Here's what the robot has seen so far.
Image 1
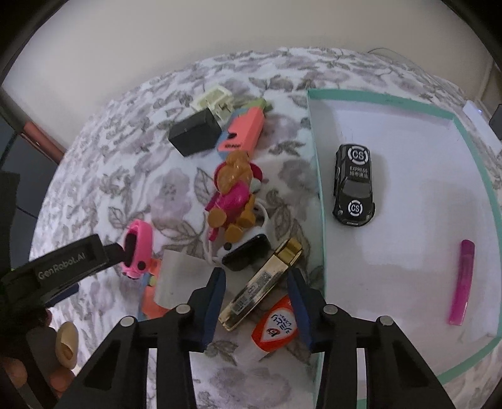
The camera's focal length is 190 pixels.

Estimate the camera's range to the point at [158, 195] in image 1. Approximately 0.204 m
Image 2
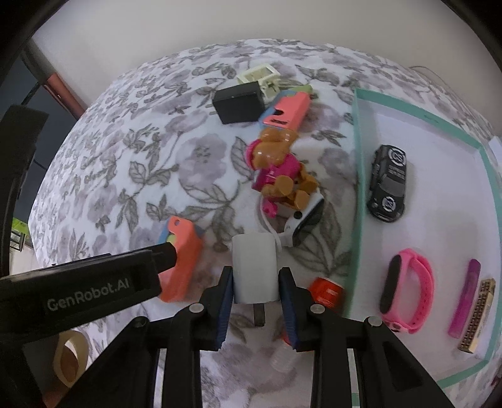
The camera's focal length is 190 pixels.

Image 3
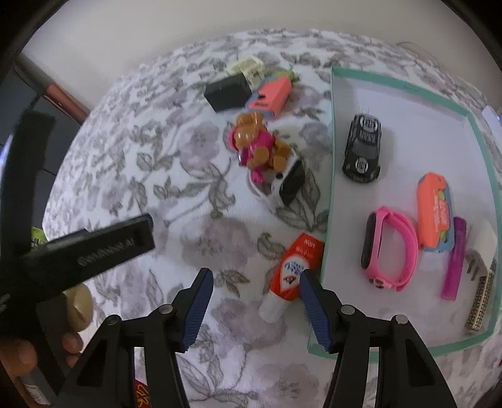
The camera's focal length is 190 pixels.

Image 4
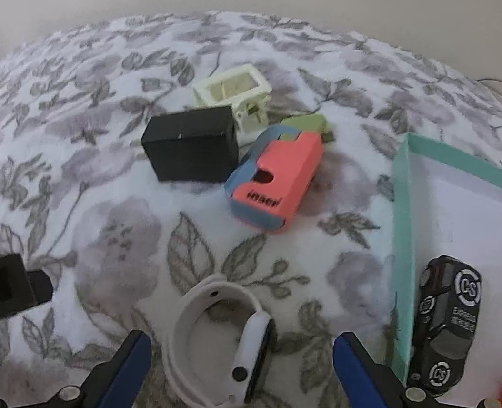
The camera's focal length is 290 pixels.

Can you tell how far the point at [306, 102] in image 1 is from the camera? Approximately 0.206 m
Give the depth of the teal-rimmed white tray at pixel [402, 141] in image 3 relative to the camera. Approximately 0.151 m
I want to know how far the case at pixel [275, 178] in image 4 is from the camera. Approximately 0.160 m
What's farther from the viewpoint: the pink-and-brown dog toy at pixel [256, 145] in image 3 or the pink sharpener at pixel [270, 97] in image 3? The pink sharpener
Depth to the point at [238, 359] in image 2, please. Approximately 0.126 m
